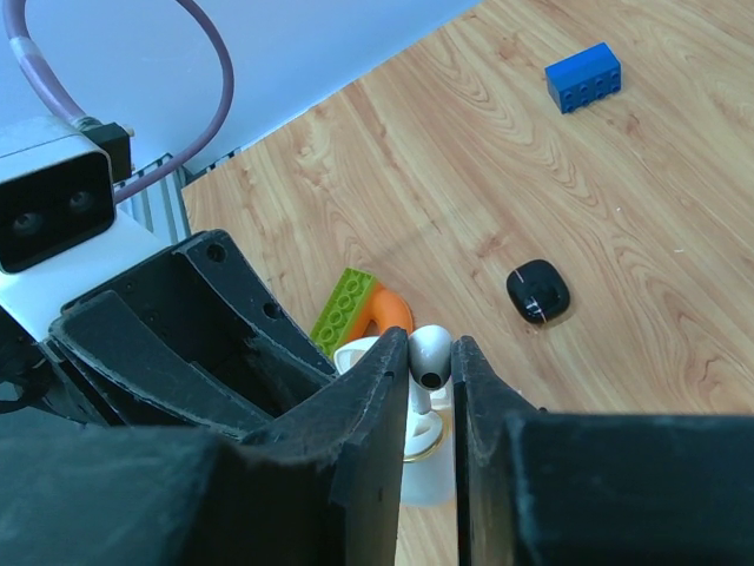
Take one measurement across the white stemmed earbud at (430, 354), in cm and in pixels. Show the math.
Real size ≈ 1.9 cm
Opposite edges: (430, 326), (430, 390)
Size in the image = 390 - 326 = 64 px
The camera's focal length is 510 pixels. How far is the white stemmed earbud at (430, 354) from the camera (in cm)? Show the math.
Depth = focal length * real size / size in the image = 510 * 1.9 / 64 = 15.1 cm
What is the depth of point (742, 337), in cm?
37.0
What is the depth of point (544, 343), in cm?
41.2
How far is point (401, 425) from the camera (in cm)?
11.9
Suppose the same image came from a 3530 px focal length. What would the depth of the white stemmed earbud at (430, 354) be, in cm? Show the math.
Depth = focal length * real size / size in the image = 3530 * 1.9 / 64 = 104.8 cm
